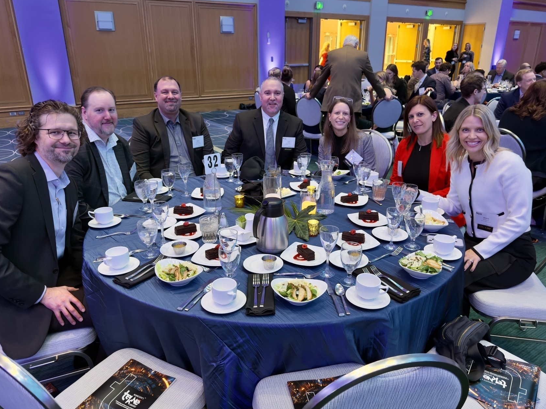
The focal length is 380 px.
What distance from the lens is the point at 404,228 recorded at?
204 centimetres

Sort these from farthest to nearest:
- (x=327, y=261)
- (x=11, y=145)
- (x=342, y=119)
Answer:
1. (x=11, y=145)
2. (x=342, y=119)
3. (x=327, y=261)

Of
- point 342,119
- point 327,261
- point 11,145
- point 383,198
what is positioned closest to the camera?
point 327,261

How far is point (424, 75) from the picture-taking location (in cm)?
768

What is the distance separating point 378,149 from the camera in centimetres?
358

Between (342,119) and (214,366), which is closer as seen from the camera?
(214,366)

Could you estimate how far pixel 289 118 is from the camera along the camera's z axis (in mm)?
3640

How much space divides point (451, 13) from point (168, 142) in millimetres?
15210

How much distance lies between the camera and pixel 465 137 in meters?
2.25

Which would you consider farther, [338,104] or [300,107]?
[300,107]

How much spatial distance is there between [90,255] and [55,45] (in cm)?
854

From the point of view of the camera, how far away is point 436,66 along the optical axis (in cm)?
985

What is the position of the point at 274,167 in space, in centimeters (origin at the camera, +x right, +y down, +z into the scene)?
(2, -33, 346)

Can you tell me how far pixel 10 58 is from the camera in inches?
323

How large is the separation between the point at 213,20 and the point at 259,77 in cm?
195

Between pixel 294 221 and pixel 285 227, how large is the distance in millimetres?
285

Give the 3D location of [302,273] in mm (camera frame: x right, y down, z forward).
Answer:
(125, 286, 1595)

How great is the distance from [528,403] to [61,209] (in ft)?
7.27

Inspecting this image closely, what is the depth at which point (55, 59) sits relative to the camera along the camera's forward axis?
8517 millimetres

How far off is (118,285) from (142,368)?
0.34 metres

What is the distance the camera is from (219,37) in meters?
10.3

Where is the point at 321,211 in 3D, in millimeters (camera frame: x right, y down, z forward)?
(279, 40, 2199)

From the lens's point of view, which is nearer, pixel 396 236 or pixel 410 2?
pixel 396 236
